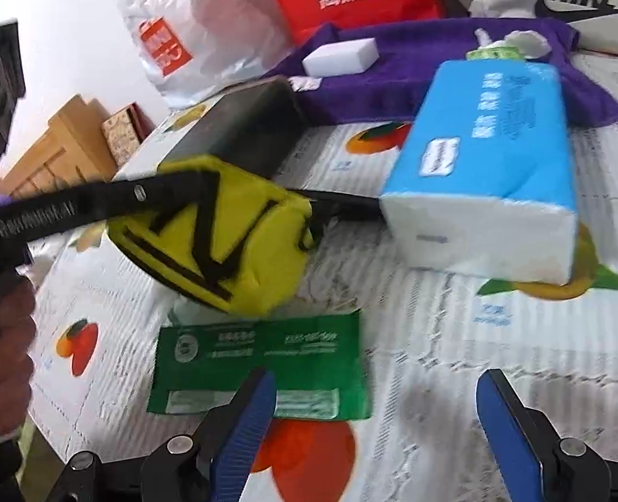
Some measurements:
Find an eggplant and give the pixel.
Eggplant not found.
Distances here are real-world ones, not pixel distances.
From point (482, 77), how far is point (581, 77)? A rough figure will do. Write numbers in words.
Eleven centimetres.
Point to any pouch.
(217, 239)
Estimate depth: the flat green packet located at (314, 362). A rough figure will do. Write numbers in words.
Seventeen centimetres.
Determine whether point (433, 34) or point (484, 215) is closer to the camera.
Point (484, 215).
